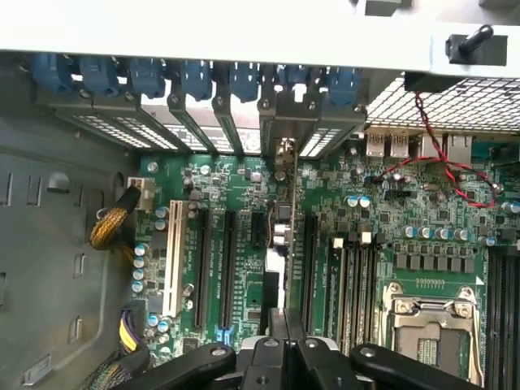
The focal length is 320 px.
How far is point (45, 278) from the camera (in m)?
0.161
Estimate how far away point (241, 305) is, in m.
0.248
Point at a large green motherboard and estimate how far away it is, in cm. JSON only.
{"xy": [388, 256], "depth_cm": 24.8}
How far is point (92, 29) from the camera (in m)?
0.101
